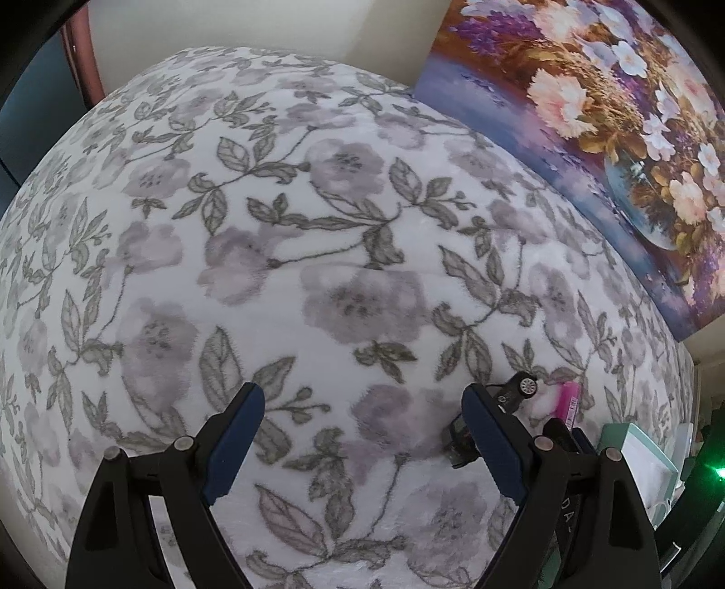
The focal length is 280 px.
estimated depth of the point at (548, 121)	20 cm
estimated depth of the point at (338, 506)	13 cm
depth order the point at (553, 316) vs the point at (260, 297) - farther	the point at (553, 316)
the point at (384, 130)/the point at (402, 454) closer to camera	the point at (402, 454)
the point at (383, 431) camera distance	15 cm
